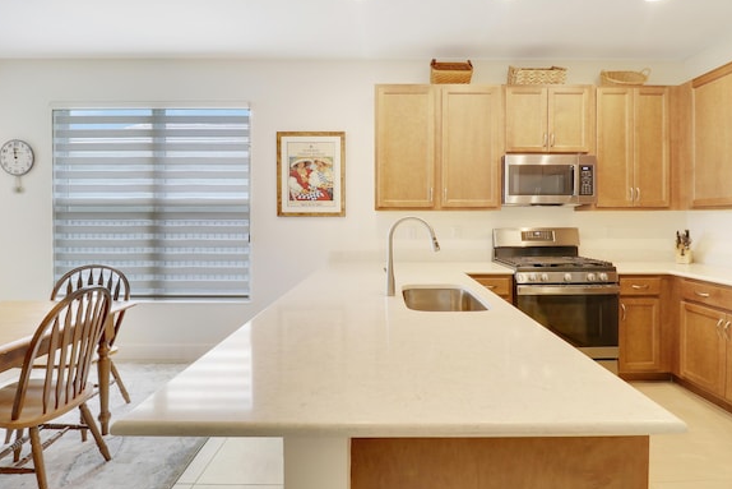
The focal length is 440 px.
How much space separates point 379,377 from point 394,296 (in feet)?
3.46

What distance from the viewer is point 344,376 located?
98cm

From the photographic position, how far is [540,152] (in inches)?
133

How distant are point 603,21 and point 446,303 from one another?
7.45ft

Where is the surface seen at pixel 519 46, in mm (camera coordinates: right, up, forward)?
(1217, 1564, 3430)

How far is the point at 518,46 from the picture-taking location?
3430 millimetres

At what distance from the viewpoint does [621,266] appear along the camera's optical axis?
3.41 meters

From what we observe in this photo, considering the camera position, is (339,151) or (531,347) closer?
(531,347)

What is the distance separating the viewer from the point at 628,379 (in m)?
3.32

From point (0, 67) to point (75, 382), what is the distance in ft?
10.9

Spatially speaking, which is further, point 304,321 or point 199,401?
point 304,321

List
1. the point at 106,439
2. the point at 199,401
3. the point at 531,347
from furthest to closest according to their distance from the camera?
the point at 106,439 → the point at 531,347 → the point at 199,401

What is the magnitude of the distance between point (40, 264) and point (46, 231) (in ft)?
0.97

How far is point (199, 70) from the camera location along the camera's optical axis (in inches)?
151

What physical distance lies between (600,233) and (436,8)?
7.55 ft

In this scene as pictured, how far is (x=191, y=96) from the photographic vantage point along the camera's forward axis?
12.6 ft

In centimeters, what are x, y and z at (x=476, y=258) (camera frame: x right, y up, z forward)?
(95, -12, 377)

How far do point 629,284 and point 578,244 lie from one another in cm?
61

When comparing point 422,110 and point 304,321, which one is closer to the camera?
point 304,321

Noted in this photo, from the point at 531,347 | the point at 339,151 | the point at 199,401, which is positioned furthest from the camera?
the point at 339,151

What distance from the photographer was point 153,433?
2.49 feet

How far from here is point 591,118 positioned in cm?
337

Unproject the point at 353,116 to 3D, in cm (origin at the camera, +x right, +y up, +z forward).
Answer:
(-10, 110, 378)
